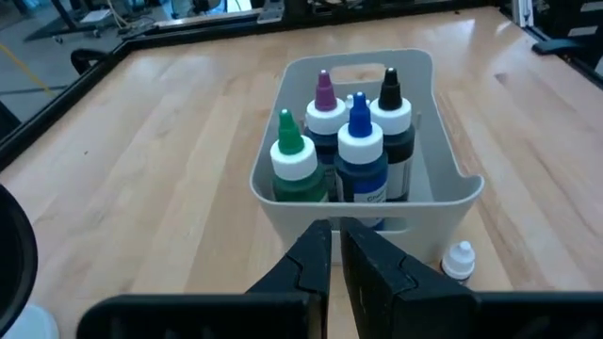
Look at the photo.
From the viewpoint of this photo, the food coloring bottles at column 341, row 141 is one hundred eighty millimetres away.
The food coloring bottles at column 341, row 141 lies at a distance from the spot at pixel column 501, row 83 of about three hundred eleven millimetres.
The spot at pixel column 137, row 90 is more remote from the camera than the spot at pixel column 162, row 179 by one hundred seventy-one millimetres.
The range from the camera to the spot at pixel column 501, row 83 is three hundred seventy-six millimetres.
